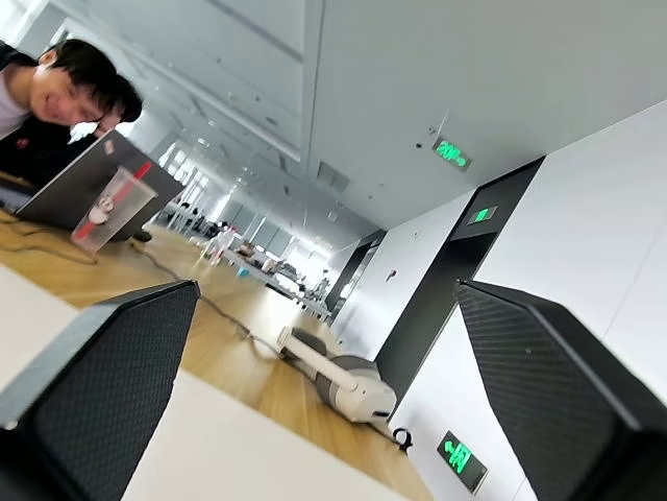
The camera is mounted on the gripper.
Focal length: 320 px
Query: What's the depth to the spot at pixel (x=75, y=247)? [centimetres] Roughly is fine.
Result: 64 cm
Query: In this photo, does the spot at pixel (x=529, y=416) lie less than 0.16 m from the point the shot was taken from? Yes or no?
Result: yes
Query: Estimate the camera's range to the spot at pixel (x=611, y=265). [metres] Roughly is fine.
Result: 1.16 m
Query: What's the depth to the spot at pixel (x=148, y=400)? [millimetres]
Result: 75 mm
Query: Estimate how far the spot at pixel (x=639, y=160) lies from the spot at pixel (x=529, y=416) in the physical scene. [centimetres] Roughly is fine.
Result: 185 cm
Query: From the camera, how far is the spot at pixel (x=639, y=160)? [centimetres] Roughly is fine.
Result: 132 cm
